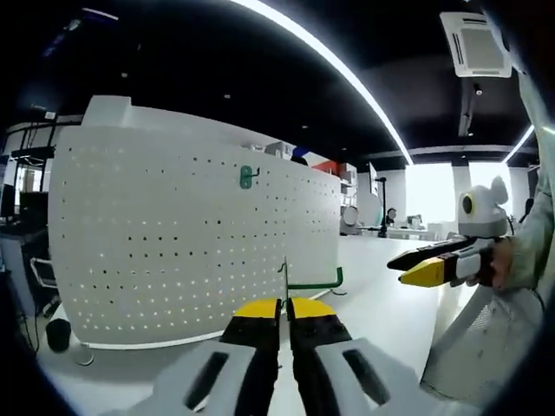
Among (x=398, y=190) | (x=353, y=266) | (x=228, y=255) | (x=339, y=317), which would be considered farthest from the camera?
(x=398, y=190)

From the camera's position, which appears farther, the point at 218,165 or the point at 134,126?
the point at 134,126

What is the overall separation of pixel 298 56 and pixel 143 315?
255.2 cm

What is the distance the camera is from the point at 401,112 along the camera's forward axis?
8.309ft

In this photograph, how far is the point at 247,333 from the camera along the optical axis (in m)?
0.065

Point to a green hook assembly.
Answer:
[305,286]

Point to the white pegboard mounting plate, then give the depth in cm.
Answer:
(173,243), 24.8 cm

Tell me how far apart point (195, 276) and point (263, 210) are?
0.181 metres

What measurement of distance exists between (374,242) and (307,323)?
1745mm

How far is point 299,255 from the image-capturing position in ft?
1.447

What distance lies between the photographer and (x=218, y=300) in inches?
11.71

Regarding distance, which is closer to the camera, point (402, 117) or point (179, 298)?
point (179, 298)

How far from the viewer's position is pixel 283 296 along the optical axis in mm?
408

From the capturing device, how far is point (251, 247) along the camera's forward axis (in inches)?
13.64

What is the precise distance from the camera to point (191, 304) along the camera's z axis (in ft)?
0.859

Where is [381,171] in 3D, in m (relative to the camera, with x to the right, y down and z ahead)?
(3.382, -1.376, 5.379)

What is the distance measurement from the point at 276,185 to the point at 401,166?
19.978ft

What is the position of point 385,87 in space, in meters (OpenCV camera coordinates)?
(1.622, -1.930, 2.014)

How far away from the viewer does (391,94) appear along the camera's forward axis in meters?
2.119
